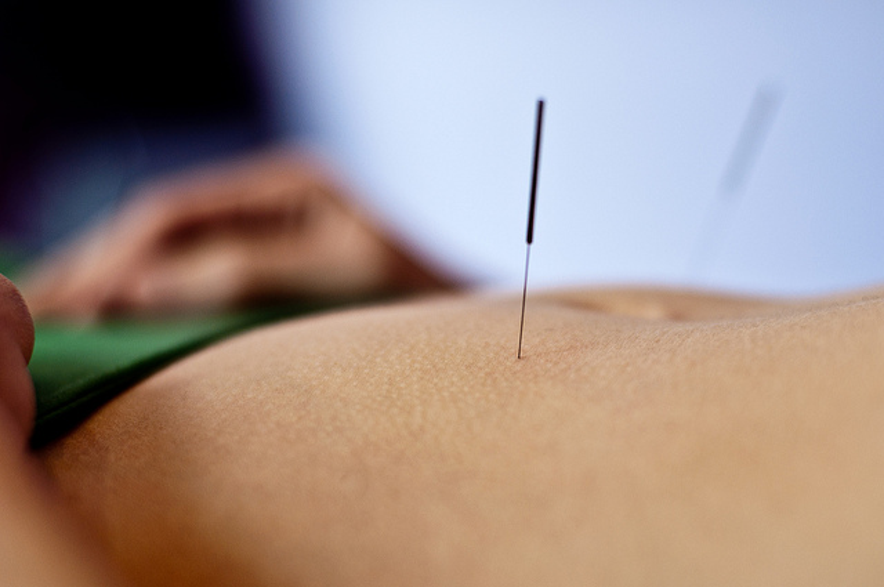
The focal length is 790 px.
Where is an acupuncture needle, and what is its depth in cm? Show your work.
Pixel: (531, 214)
Edge pixels: (520, 358), (542, 98)
Size in pixels = √((542 - 520)² + (358 - 98)²) = 261 px
Actual size ≈ 4.8 cm
Depth = focal length · actual size / size in pixels = 790 · 4.8 / 261 = 14.5 cm
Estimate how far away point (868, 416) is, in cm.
11.0
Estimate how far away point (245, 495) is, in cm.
11.8
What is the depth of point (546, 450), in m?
0.118
